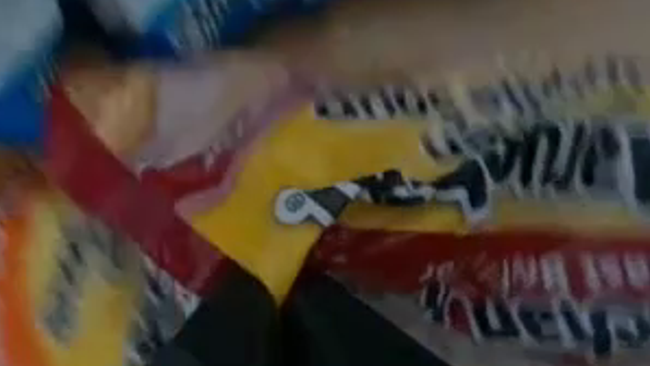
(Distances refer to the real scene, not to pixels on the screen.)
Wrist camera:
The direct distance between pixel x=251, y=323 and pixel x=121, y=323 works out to 8.9 cm.
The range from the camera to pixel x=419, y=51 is 23.0 cm.
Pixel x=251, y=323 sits 7.9 cm from the camera.
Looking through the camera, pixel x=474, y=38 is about 23.1 cm away.
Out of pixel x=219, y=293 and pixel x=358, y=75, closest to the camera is pixel x=219, y=293.
